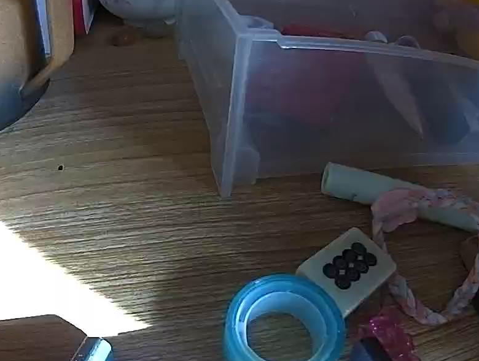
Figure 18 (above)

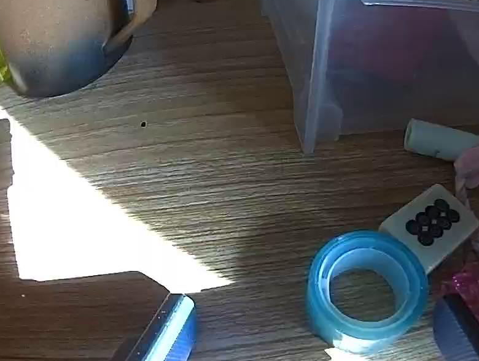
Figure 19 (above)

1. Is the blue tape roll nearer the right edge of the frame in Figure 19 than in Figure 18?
Yes
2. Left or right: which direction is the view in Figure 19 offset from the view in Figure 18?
Left
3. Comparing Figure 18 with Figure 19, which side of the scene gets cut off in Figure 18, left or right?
Left
